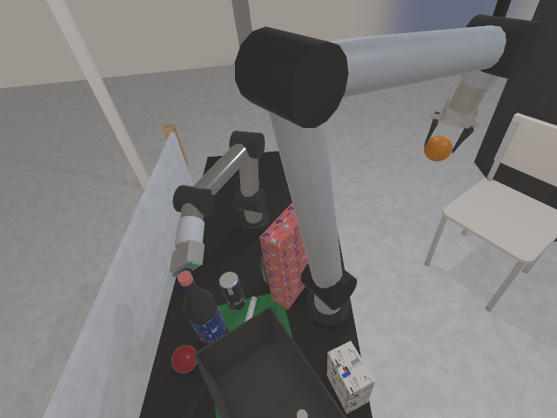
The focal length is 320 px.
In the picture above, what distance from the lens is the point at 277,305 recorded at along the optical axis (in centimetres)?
95.9

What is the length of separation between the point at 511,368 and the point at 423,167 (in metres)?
1.560

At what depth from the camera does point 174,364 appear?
2.658ft

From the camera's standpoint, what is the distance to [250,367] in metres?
0.836

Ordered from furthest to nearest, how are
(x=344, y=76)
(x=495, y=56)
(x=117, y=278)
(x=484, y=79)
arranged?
(x=117, y=278) → (x=484, y=79) → (x=495, y=56) → (x=344, y=76)

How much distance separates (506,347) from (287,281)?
4.588 feet

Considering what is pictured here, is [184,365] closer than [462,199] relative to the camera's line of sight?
Yes

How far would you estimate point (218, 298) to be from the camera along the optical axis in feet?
3.270

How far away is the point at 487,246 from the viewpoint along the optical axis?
2.005m

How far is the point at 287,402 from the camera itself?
2.523 feet

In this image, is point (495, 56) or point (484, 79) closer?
point (495, 56)

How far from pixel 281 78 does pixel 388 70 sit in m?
0.186

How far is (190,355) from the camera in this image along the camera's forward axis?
818 mm

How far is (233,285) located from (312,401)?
1.119ft

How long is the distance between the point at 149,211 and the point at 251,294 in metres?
0.504

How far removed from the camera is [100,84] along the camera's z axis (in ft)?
6.961

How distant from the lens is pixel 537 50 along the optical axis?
73.09 inches

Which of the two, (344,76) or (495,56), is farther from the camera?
(495,56)

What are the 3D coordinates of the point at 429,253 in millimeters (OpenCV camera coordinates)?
(886, 263, 1871)

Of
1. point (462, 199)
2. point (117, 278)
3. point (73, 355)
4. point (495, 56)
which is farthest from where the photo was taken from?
point (462, 199)

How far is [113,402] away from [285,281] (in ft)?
1.918

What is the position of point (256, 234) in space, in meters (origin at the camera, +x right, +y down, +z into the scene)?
(-0.082, 0.094, 1.172)

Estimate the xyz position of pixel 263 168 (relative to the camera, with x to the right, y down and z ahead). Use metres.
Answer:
(-0.070, -0.185, 1.457)
